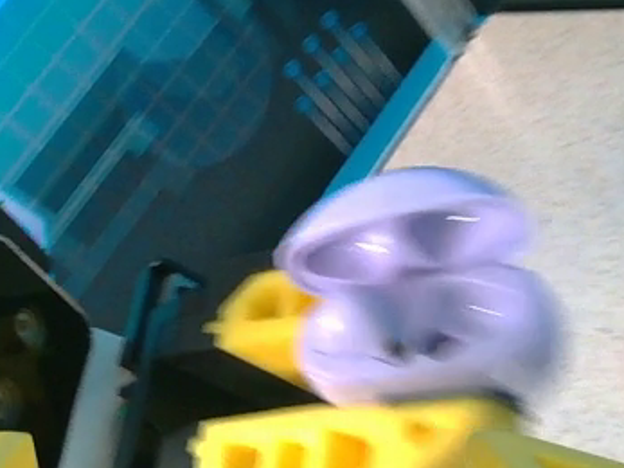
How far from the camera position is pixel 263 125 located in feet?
2.601

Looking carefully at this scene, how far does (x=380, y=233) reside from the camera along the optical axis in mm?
135

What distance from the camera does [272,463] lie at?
0.141m

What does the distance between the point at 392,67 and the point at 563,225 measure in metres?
0.349

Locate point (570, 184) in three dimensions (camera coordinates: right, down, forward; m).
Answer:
(0.224, -0.044, 0.638)

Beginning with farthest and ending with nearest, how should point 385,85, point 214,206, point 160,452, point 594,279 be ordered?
point 385,85 → point 214,206 → point 594,279 → point 160,452

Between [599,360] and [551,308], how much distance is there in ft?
1.446

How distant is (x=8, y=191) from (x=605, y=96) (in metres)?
0.565

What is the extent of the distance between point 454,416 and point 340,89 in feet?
2.430

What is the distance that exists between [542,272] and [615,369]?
0.106 metres

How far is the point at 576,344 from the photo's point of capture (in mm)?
550

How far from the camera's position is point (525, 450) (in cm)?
8.6

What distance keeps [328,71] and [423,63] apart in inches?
5.59

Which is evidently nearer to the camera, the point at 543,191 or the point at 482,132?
the point at 543,191

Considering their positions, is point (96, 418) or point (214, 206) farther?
point (214, 206)

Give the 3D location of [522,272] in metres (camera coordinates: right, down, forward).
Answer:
(0.038, 0.007, 0.132)

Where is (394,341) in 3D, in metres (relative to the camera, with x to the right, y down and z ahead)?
(0.015, 0.020, 0.135)

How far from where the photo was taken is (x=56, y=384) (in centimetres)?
15.3

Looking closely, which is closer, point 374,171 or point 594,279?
point 594,279

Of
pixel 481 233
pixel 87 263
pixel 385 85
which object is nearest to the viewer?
pixel 481 233

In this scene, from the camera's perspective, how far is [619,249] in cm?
57.4

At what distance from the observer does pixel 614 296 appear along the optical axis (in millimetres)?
555

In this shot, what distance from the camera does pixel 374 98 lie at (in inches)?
34.51
